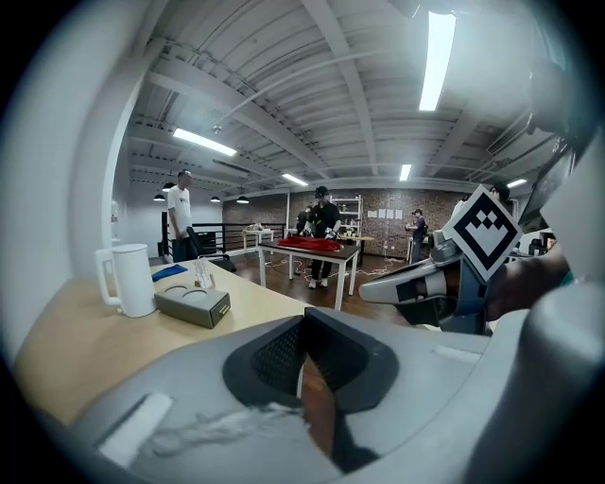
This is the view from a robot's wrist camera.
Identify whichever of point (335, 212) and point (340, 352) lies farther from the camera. point (335, 212)
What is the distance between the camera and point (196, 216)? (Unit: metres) 4.68
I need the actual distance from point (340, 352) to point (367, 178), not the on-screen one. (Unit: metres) 5.09
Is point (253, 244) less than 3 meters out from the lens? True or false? false
